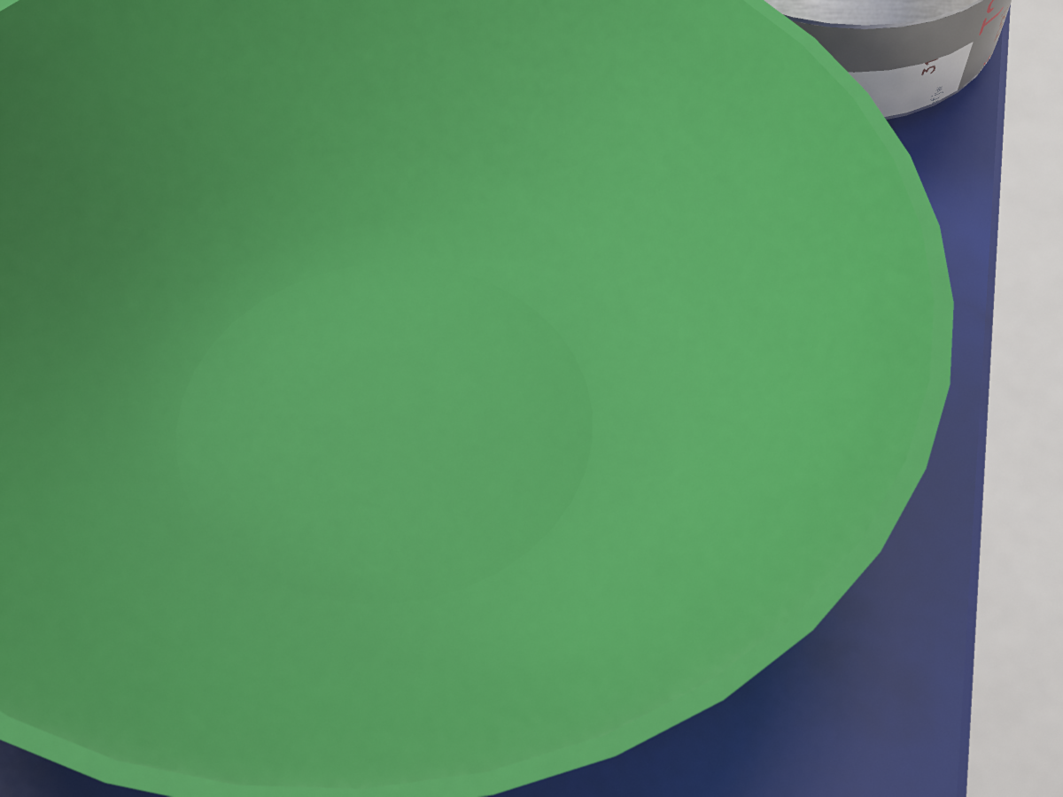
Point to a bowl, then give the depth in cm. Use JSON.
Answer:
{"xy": [437, 379], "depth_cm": 27.8}

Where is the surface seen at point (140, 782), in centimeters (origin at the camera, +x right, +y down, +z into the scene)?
(-4.8, 4.7, 18.2)

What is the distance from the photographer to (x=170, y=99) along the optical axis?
0.951ft

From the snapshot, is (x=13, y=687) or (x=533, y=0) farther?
(x=533, y=0)

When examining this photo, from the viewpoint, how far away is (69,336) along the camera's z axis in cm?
27.3

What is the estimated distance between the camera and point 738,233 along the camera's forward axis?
0.906 ft

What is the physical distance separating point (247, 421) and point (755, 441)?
0.092m

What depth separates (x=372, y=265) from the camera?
295 mm

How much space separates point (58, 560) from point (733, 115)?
144 mm

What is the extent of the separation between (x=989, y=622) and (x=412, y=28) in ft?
3.697

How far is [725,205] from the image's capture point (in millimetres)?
279

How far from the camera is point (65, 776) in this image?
23.6 cm

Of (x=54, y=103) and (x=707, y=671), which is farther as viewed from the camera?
(x=54, y=103)

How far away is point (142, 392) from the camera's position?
0.274 metres

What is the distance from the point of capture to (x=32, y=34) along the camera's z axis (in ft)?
0.892

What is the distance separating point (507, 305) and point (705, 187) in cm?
4.4

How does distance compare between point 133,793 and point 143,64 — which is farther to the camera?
point 143,64

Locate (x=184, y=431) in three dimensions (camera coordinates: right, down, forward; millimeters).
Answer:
(-63, 6, 271)
